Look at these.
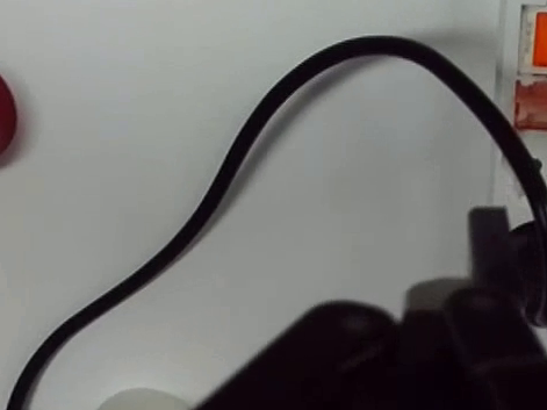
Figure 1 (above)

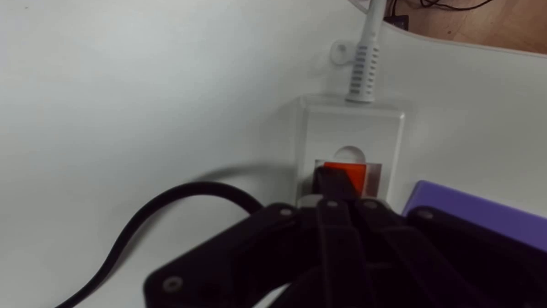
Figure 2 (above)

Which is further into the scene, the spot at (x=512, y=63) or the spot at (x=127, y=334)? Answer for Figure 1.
the spot at (x=127, y=334)

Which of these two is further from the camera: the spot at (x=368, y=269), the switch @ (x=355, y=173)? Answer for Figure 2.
the switch @ (x=355, y=173)

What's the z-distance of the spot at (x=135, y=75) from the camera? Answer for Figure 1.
15.0 inches

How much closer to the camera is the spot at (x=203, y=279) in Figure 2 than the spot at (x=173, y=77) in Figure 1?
11.3 inches

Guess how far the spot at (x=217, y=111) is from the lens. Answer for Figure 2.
7.8 inches

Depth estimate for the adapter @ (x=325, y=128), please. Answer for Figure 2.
6.3 inches

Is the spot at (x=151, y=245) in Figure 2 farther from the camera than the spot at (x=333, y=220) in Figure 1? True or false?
false

